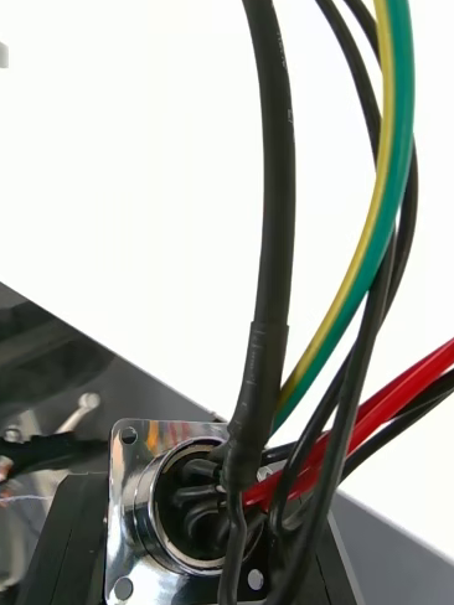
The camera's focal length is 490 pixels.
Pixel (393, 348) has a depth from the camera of 34 cm.
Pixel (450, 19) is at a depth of 27 cm.
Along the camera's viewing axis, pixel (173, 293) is 44 cm out.
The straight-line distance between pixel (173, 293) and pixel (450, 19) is 29 cm.
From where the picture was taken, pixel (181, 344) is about 45 cm away.
